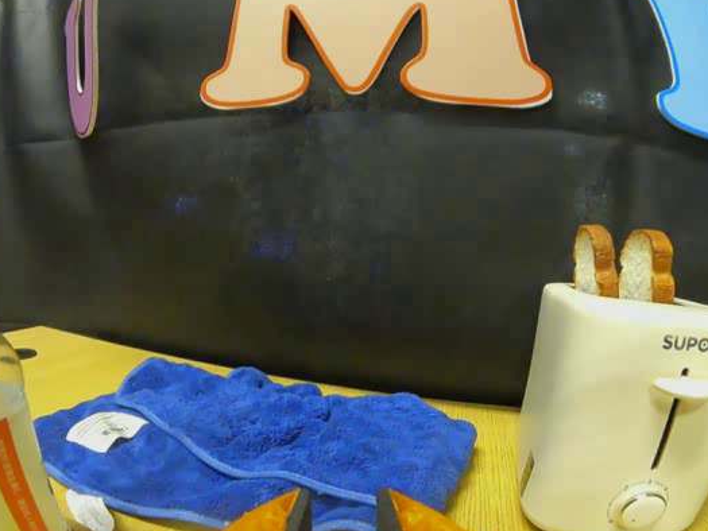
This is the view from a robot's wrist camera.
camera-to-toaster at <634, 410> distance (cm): 18.1
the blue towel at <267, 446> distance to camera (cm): 28.2
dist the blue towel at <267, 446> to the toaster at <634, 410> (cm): 24.6
